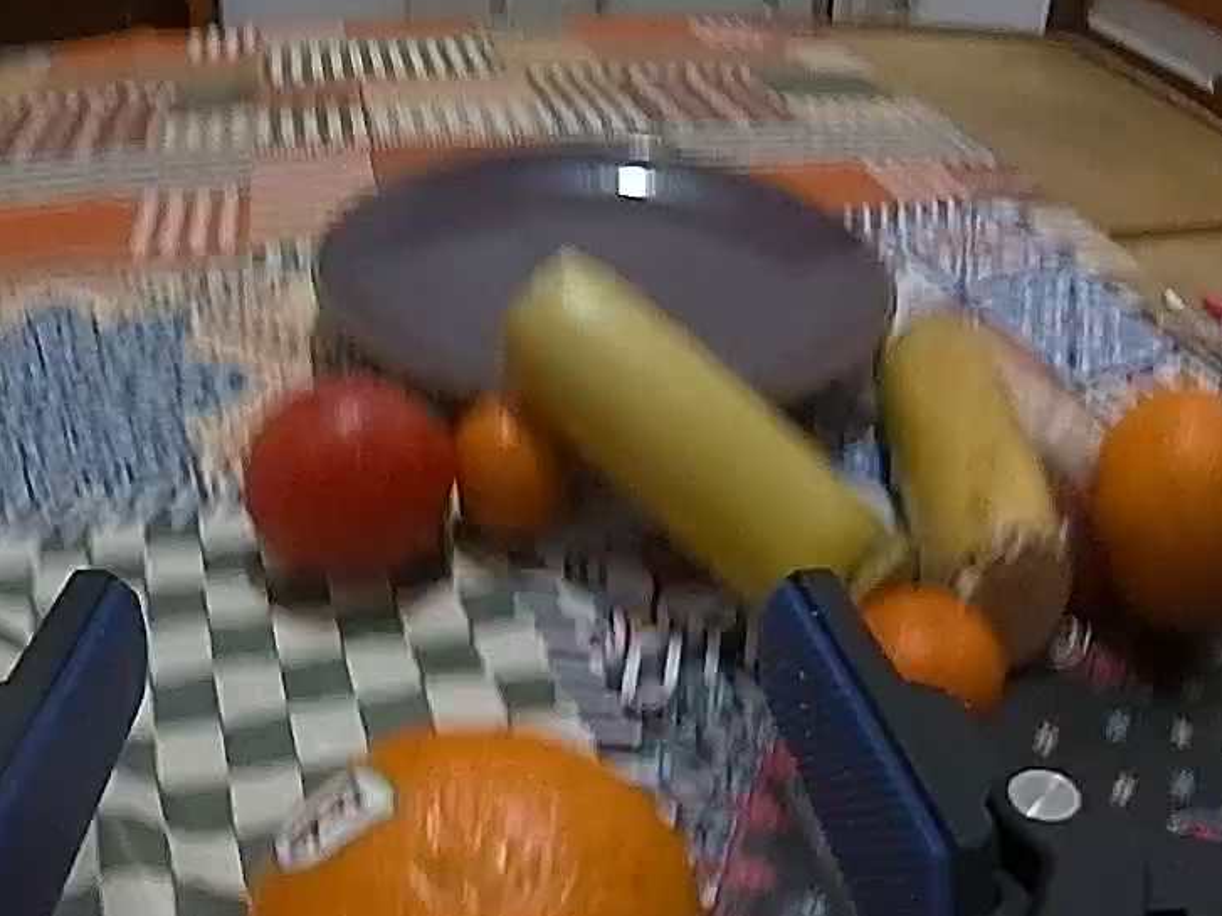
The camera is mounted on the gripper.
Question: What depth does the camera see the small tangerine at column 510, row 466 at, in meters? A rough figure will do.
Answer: Approximately 0.24 meters.

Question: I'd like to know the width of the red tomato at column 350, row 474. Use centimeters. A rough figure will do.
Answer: Approximately 5 centimeters.

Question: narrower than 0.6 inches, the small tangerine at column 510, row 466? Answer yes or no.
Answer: No.

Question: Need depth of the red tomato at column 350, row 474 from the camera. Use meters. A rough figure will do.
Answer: Approximately 0.23 meters.

